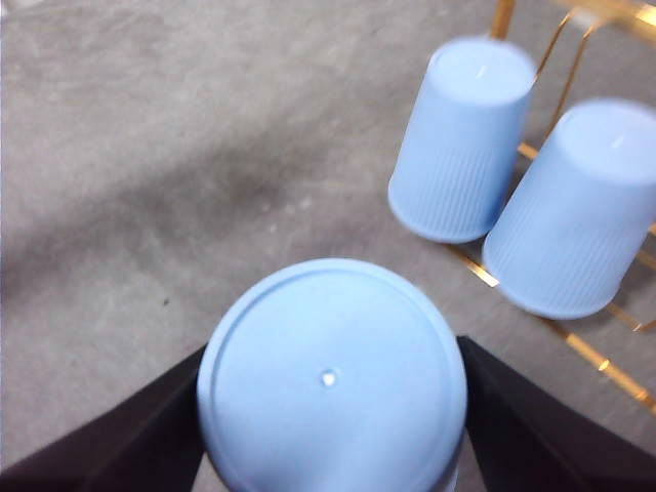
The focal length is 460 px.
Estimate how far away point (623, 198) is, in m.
0.210
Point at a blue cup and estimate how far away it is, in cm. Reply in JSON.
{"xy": [449, 179], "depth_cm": 27.5}
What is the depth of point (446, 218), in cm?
30.1
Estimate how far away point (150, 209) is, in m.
0.397
